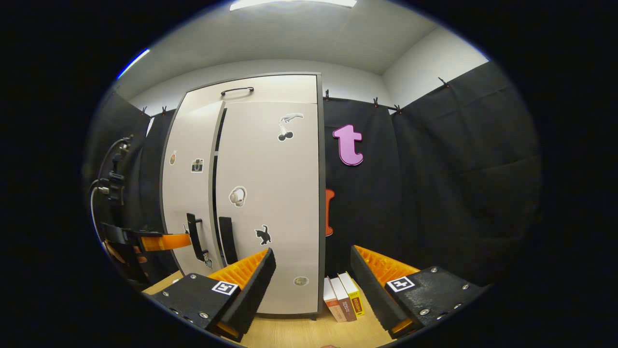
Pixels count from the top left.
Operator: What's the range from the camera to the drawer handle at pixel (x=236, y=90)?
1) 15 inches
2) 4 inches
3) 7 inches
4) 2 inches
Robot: 1) 15 inches
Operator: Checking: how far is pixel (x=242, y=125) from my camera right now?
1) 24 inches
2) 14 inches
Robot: 2) 14 inches
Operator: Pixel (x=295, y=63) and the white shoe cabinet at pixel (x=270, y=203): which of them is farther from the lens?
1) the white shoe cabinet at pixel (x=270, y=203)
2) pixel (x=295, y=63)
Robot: 2) pixel (x=295, y=63)
